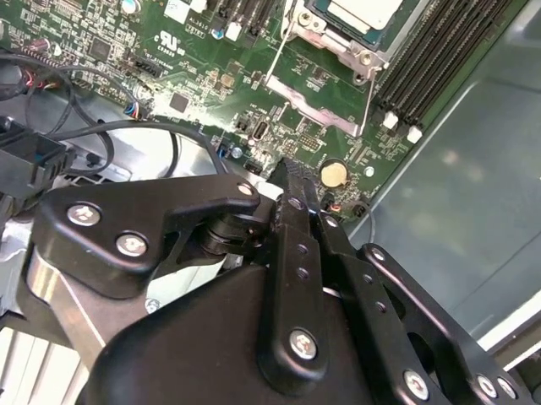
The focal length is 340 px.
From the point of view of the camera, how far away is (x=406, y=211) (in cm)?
22.3

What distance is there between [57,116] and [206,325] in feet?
0.826

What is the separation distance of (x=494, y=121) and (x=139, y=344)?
0.690 feet

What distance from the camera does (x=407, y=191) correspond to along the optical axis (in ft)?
0.762

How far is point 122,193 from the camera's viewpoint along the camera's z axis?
0.267 ft

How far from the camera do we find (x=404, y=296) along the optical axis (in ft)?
0.348

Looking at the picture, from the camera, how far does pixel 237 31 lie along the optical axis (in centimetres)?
19.5

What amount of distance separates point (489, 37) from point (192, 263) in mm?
231

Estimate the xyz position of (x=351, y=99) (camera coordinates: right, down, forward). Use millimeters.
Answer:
(57, -70, 230)

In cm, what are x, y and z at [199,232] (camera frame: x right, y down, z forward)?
(-2.2, 1.0, 11.0)

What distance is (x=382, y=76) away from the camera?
0.222 m

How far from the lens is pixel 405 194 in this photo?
0.233 meters

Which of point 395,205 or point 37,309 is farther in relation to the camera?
point 395,205

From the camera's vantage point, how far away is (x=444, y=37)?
0.210 metres

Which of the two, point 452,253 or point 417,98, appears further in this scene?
point 417,98

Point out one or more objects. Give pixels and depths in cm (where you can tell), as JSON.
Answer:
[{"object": "cpu", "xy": [365, 11]}, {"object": "round silver battery", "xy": [336, 173], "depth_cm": 25.0}]

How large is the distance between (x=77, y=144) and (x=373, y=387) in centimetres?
27.3

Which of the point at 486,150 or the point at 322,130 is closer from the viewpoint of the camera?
the point at 486,150
